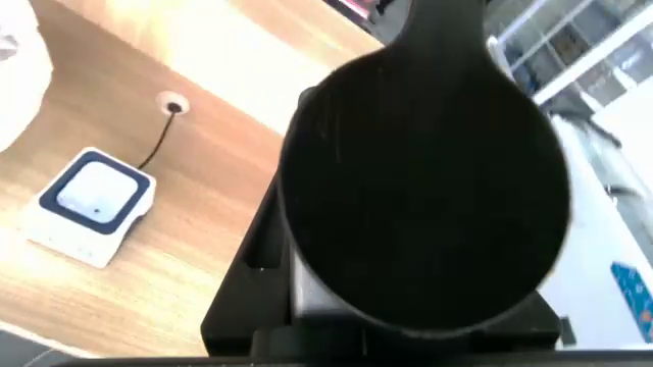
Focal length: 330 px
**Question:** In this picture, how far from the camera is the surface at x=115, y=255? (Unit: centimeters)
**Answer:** About 43.3 centimeters from the camera.

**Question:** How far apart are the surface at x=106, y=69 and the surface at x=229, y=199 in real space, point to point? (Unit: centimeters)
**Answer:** It comes to 30.8 centimeters.

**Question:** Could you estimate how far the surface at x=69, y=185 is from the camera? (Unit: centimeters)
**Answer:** The depth is 41.3 centimeters.

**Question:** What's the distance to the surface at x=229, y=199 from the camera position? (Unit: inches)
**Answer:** Somewhere near 22.0 inches.

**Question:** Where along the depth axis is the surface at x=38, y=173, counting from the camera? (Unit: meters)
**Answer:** I'd estimate 0.442 meters.

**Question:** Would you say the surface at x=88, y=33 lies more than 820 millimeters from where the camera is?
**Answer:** nope

